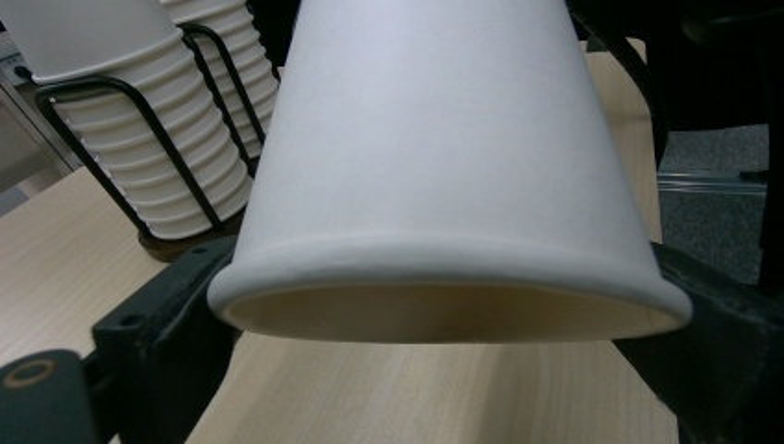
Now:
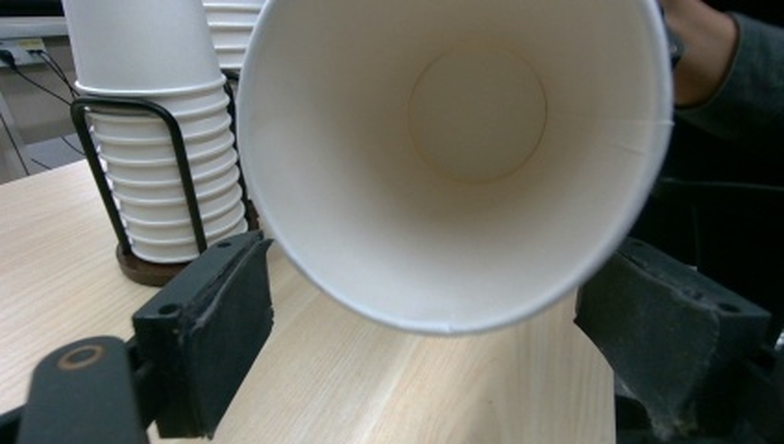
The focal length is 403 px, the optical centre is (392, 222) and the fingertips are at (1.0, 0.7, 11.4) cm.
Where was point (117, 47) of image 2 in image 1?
[52, 24]
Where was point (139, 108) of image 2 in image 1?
[97, 86]
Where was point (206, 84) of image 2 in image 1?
[160, 42]
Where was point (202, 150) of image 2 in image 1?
[180, 116]
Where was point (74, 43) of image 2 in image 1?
[12, 33]
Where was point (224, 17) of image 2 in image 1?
out of view
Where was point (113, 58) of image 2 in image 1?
[53, 38]
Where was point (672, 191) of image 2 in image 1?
[726, 34]
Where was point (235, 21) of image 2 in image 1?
out of view
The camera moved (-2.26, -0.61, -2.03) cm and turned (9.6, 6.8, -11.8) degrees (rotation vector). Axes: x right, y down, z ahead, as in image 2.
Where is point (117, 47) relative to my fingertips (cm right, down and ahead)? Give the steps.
Same point in image 1: (52, 24)
Lens distortion: small
With the camera's turn undone = (52, 24) rotated by (-9.6, -6.8, 11.8) degrees = (39, 17)
Disparity in x = 39 - 117 = -78 px
Pixels from centre = 39 - 392 = -353 px
Depth = (focal length × move right - pixels from centre × move ahead) / disparity = (403 × (-2.26) - (-353) × (-2.03)) / (-78) = (-910.78 - 716.59) / (-78) = -1627.37 / (-78) = 20.9 cm
Right of the camera ≈ -14.5 cm
Down from the camera ≈ -9.2 cm
Offset = (right, down, depth) - fingertips = (-14.5, -9.2, 20.9) - (1.0, 0.7, 11.4) = (-15.5, -9.9, 9.5) cm
Between the fingers? no
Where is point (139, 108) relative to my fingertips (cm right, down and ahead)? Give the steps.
Same point in image 1: (97, 86)
Lens distortion: small
With the camera's turn undone = (97, 86) rotated by (-9.6, -6.8, 11.8) degrees = (66, 85)
Disparity in x = 66 - 139 = -73 px
Pixels from centre = 66 - 392 = -326 px
Depth = (focal length × move right - pixels from centre × move ahead) / disparity = (403 × (-2.26) - (-326) × (-2.03)) / (-73) = (-910.78 - 661.78) / (-73) = -1572.56 / (-73) = 21.5 cm
Right of the camera ≈ -13.7 cm
Down from the camera ≈ -6.2 cm
Offset = (right, down, depth) - fingertips = (-13.7, -6.2, 21.5) - (1.0, 0.7, 11.4) = (-14.7, -6.9, 10.1) cm
Between the fingers? no
